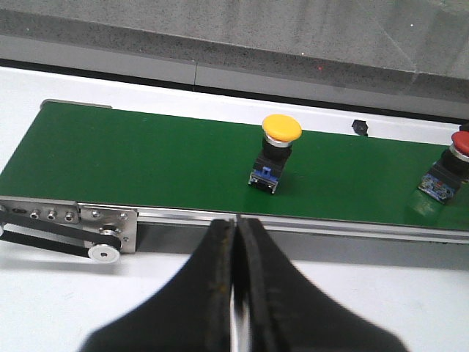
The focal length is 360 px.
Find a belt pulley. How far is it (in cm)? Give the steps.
Pixel: (102, 253)
Opposite edges: (89, 249), (118, 258)
Span in pixels = sqrt((118 - 89)^2 + (258 - 249)^2) = 30 px
True span: about 2.7 cm
Depth = focal length * true span / span in pixels = 360 * 2.7 / 30 = 32.4 cm
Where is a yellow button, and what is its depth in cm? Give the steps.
Pixel: (281, 128)
Opposite edges: (262, 128), (301, 128)
Span in pixels = 301 - 262 = 39 px
True span: about 3.7 cm
Depth = focal length * true span / span in pixels = 360 * 3.7 / 39 = 34.2 cm
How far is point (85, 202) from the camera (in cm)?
32.4
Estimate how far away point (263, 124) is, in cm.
34.0
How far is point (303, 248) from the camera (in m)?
0.418
